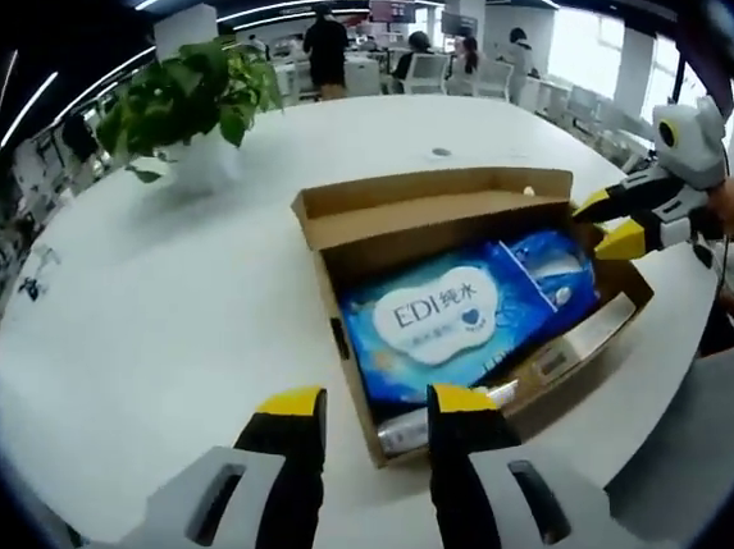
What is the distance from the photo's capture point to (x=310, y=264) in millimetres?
314

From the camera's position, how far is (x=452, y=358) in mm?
198

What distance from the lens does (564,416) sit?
17.6 centimetres

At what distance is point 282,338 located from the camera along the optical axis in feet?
0.824

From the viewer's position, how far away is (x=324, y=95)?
2.274 m

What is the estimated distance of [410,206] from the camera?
0.329 meters

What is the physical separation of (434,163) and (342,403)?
443mm

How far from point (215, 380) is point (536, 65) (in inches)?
225.62

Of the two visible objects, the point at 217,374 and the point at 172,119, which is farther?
the point at 172,119

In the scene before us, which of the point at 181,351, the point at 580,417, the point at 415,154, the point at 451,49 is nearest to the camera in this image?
the point at 580,417

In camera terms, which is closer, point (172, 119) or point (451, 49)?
point (172, 119)

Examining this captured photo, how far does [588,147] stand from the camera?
0.649 meters

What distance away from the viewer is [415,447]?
0.510 ft

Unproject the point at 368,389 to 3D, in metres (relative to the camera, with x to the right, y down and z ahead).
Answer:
(0.000, 0.081, 0.178)

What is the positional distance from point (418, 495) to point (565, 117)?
5.173m

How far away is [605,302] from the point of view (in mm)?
215

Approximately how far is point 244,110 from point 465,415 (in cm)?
47.6

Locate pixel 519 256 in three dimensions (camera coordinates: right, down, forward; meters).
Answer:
(0.149, -0.017, 0.235)

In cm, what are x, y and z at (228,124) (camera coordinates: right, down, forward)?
(-20.4, -21.6, 31.3)

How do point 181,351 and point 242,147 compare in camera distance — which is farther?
point 242,147

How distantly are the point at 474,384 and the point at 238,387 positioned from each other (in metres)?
0.206

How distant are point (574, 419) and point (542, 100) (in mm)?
4991

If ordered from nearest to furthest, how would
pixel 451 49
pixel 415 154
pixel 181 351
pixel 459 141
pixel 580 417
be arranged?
1. pixel 580 417
2. pixel 181 351
3. pixel 415 154
4. pixel 459 141
5. pixel 451 49
